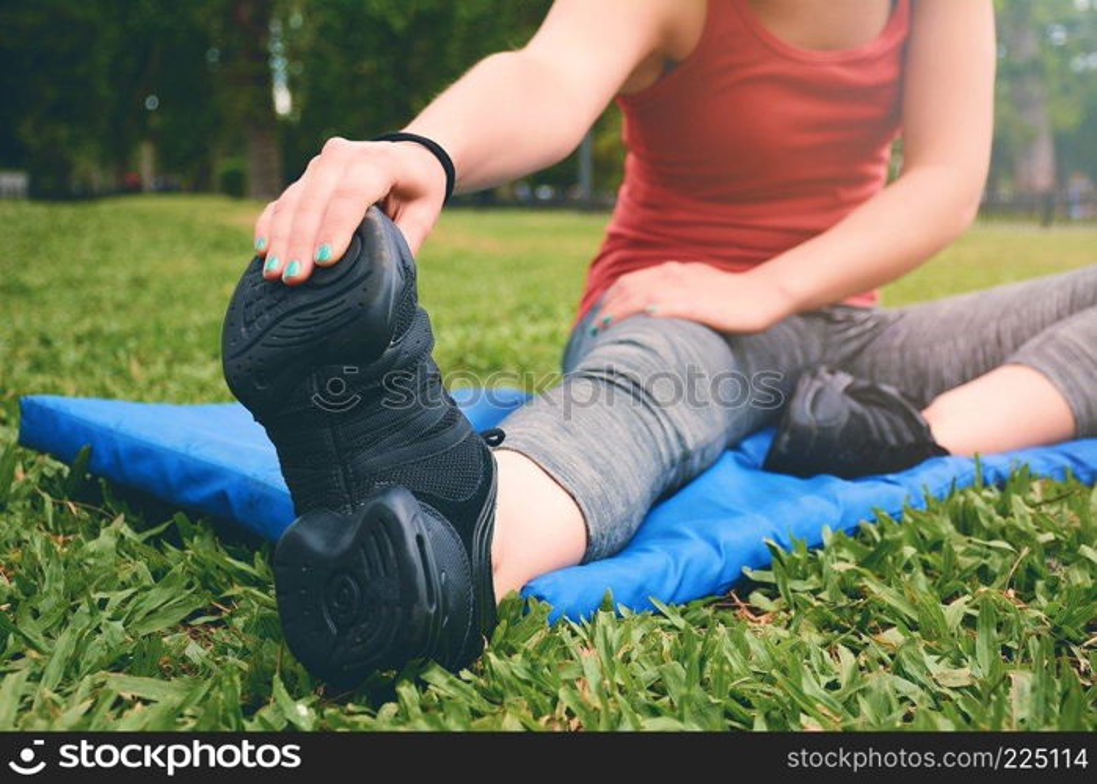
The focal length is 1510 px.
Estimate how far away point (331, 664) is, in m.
0.78
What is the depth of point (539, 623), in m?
0.88
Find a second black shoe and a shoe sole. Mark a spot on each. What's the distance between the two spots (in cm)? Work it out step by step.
Second black shoe: pixel (368, 466), depth ≈ 80.8 cm
Shoe sole: pixel (314, 317), depth ≈ 77.0 cm
Difference across the image ≈ 8.1 cm
Depth difference = 80.8 − 77.0 = 3.8 cm
Distance = √(difference across the image² + depth difference²) = √(8.1² + 3.8²) = 8.9 cm
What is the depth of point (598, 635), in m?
0.87
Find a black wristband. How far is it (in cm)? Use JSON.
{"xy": [433, 152], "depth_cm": 88.3}
